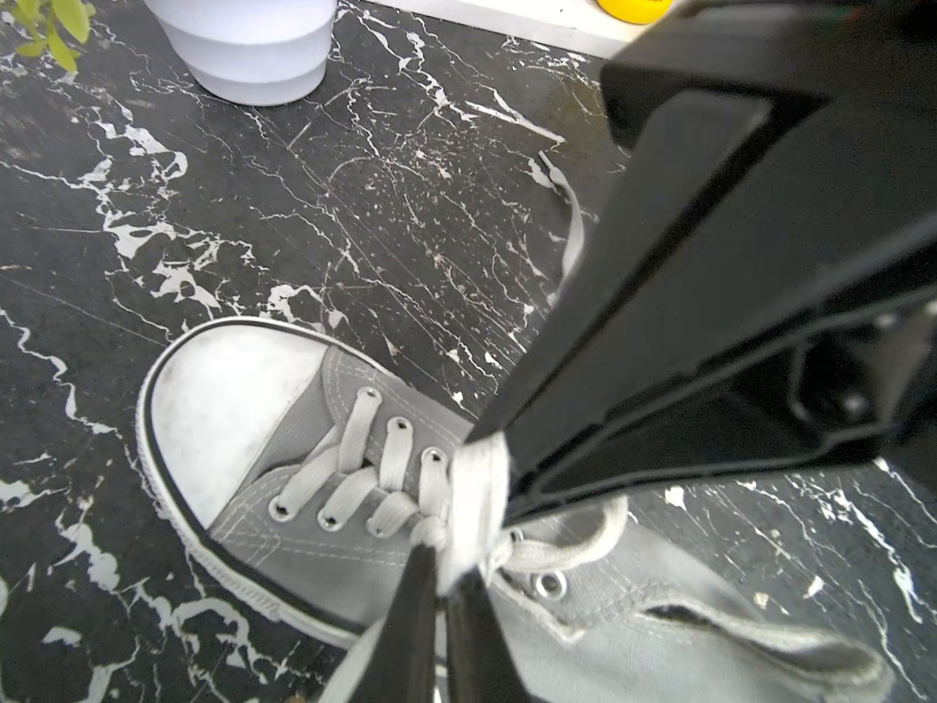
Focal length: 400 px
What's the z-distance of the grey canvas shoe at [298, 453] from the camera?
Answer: 13.3cm
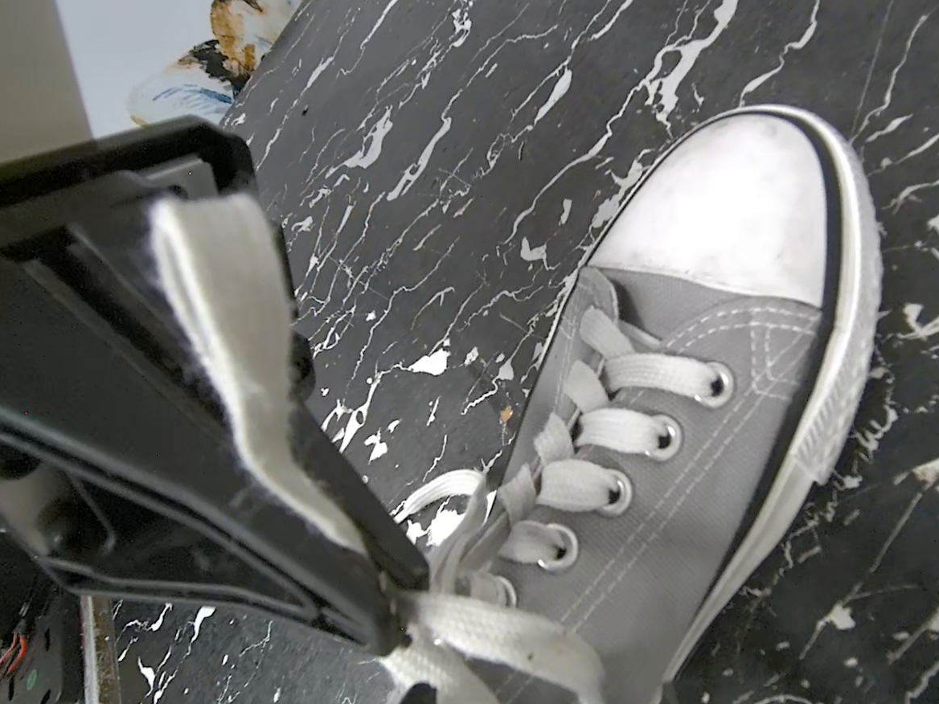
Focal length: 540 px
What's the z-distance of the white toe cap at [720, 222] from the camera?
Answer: 13.5cm
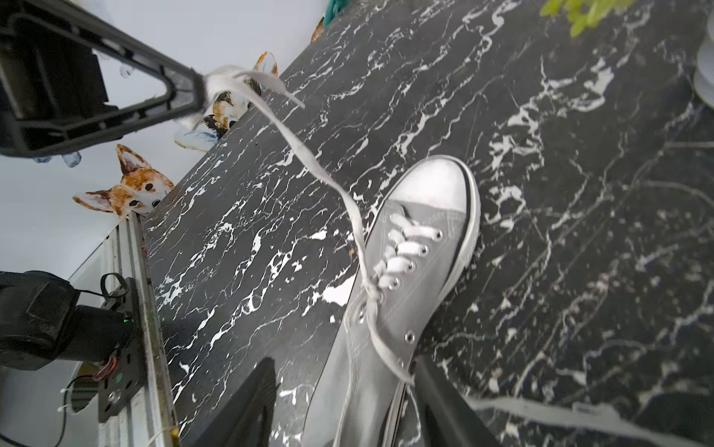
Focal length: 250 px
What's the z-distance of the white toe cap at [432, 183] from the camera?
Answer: 21.5cm
